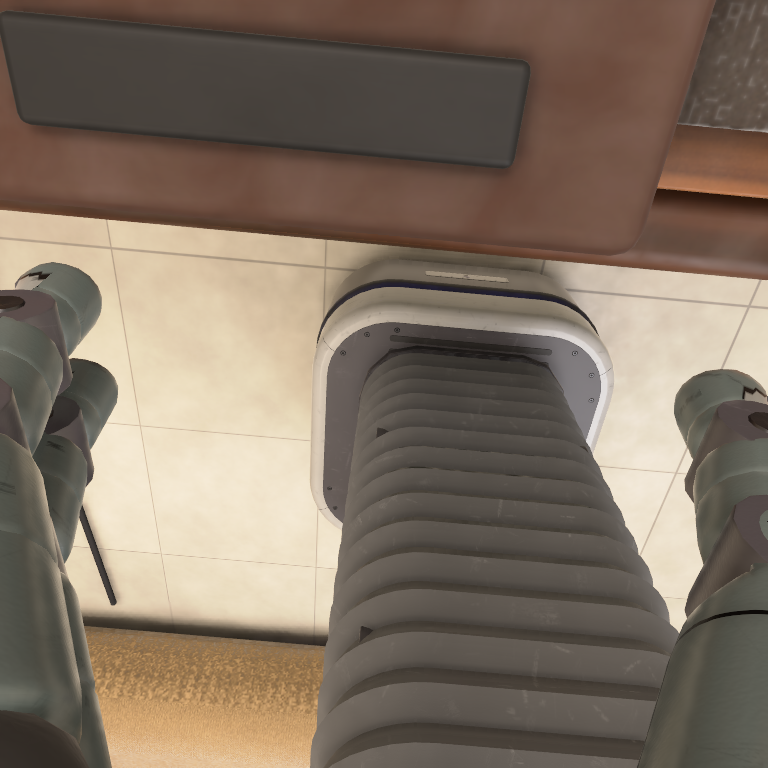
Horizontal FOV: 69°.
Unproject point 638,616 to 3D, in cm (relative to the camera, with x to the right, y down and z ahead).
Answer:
(20.2, 18.4, 44.4)

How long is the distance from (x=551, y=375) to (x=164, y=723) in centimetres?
125.2

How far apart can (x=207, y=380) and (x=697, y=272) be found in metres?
1.02

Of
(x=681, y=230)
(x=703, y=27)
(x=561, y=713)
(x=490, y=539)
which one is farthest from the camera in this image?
(x=490, y=539)

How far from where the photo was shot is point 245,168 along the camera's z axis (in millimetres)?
213

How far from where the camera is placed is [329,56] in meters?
0.19

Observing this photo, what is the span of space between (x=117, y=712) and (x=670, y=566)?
140.2 centimetres

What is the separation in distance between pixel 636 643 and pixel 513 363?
45.3 cm

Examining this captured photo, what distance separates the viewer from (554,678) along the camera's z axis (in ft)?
1.31

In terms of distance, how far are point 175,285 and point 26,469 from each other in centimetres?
108.7

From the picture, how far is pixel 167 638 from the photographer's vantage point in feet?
4.94

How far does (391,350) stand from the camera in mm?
839

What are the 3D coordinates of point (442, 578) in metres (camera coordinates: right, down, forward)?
(0.049, 0.163, 0.469)

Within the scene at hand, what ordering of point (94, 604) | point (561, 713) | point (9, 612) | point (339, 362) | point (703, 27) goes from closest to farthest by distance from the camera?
point (9, 612)
point (703, 27)
point (561, 713)
point (339, 362)
point (94, 604)

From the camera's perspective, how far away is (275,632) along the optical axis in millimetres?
1582

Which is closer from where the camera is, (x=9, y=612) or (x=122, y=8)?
(x=9, y=612)

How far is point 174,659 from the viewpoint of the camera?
143.9 centimetres

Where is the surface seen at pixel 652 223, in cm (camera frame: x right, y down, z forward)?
(14.5, -8.7, 30.2)

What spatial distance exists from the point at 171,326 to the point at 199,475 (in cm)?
37.9

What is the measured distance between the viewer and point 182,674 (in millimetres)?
1407

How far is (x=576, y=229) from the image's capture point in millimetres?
219

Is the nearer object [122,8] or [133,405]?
[122,8]
